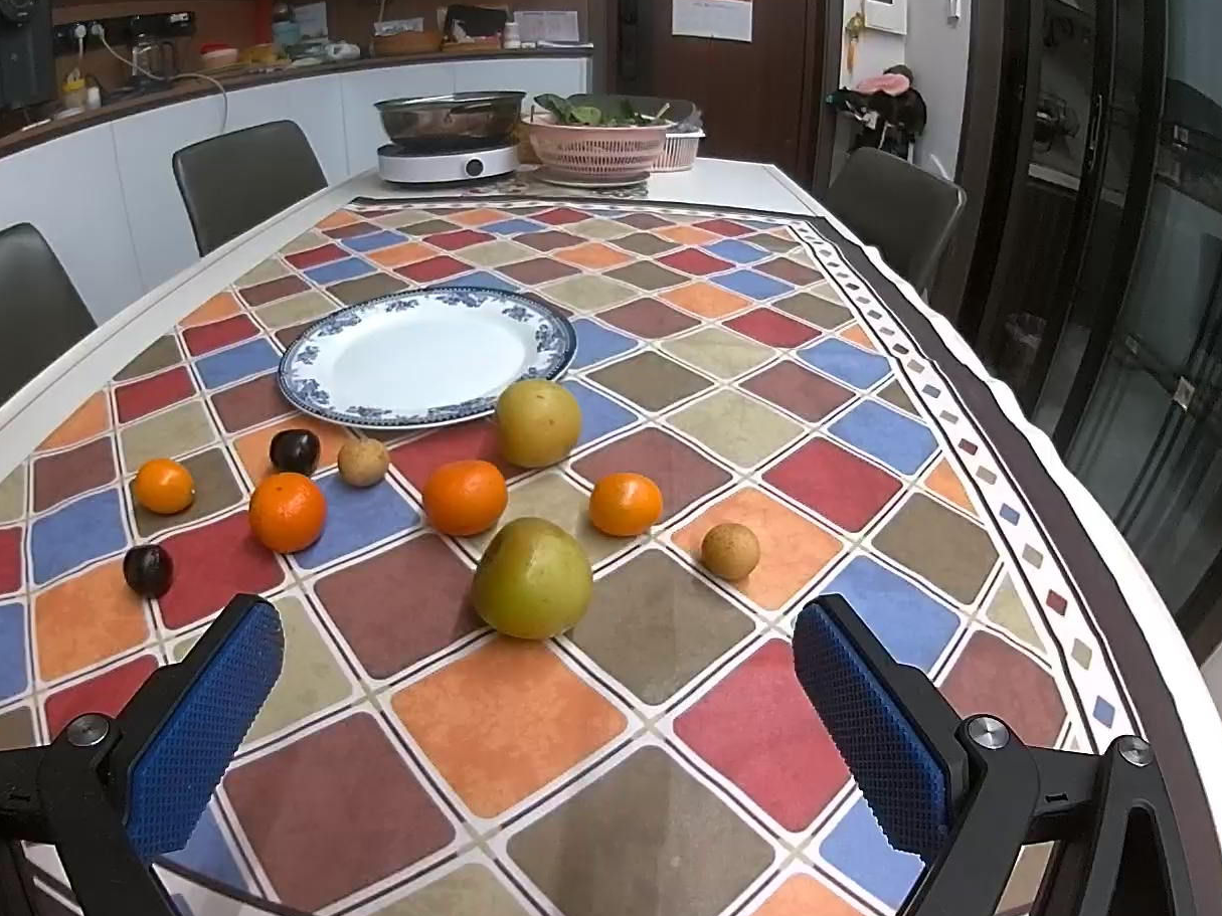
What gripper opening do I need for the big yellow-green fruit @ [531, 581]?
4 cm
What is the distance between the camera and the small tan fruit @ [732, 554]?
26 cm
Give an estimate of the distance between the big yellow-green fruit @ [531, 581] and the blue-and-white plate @ [414, 359].
27 cm
What distance separates the big yellow-green fruit @ [531, 581] from the camera?
23 cm
The steel pot or the blue-and-white plate: which one is farther away from the camera?
the steel pot
